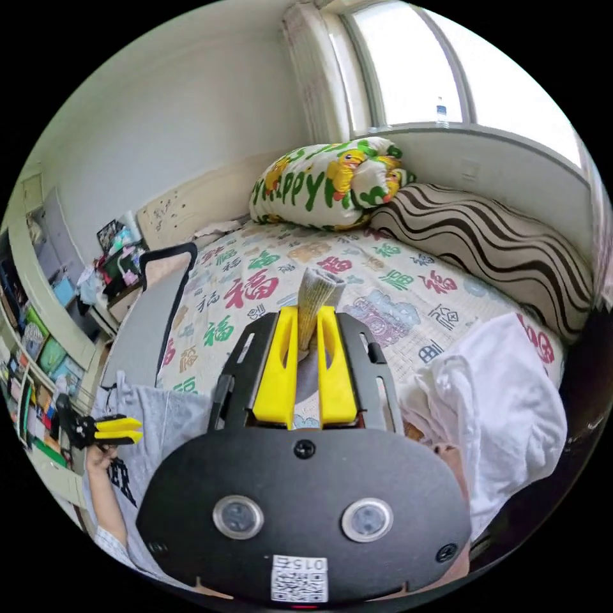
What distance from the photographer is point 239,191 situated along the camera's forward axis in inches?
62.44

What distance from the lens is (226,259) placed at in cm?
101.7

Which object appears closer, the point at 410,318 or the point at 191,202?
the point at 410,318

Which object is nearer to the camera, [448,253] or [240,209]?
[448,253]

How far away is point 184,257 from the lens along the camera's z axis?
1.273m

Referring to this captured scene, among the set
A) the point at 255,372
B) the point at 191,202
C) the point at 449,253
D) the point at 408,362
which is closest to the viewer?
the point at 255,372

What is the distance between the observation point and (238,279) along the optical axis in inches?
30.34

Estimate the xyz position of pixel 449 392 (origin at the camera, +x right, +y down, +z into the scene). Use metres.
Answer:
(0.195, 0.110, 0.182)

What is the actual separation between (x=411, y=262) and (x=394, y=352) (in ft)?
1.378

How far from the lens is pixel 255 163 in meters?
1.511

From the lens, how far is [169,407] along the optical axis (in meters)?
0.373

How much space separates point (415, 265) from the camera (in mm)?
590

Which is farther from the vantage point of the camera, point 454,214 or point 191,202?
point 191,202

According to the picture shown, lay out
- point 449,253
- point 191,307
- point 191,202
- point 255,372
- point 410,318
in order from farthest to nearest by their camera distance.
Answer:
1. point 191,202
2. point 191,307
3. point 449,253
4. point 410,318
5. point 255,372

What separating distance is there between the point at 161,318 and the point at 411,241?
3.956 ft

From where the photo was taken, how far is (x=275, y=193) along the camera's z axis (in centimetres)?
105.9

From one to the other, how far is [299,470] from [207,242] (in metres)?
1.715

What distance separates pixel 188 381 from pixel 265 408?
1.688ft

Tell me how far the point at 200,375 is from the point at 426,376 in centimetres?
52.7

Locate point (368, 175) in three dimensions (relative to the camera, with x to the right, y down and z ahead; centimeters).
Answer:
(28.6, -61.4, 66.2)

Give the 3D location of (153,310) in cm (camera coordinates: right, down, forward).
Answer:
(-85.3, -0.3, 80.2)

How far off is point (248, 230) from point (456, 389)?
157.6cm

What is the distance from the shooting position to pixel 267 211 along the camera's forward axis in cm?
125.6
